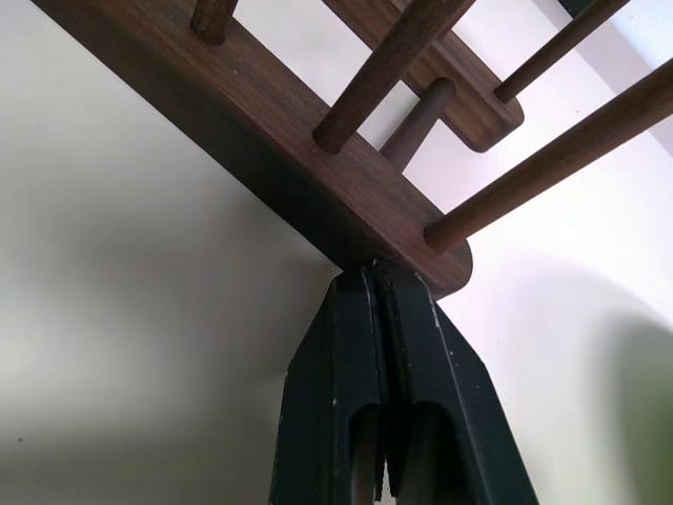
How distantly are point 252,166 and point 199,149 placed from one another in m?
0.016

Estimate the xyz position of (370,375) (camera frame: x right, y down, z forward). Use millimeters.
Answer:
(6, 18, 61)

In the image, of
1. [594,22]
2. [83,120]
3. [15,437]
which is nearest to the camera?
[15,437]

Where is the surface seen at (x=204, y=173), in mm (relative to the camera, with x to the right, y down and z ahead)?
(-32, -20, 103)

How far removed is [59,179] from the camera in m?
0.086

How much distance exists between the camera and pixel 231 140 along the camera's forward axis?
99 millimetres

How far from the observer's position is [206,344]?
0.287 feet

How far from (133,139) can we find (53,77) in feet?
0.071

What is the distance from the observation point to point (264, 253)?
0.103 metres

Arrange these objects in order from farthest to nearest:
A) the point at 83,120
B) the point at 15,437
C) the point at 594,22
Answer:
the point at 594,22 → the point at 83,120 → the point at 15,437

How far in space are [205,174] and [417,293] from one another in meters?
0.061

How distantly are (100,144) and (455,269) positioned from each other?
0.292 feet

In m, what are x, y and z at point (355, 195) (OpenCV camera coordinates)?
(0.005, -0.013, 0.096)

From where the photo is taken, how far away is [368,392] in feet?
0.192

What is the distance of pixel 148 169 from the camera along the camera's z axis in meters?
0.097

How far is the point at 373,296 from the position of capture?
79 mm

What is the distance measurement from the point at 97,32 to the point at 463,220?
95 millimetres

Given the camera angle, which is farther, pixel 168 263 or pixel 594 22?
pixel 594 22

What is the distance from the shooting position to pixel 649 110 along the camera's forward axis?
0.065m

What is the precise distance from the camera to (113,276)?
3.32 inches

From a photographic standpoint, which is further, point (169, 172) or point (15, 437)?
point (169, 172)
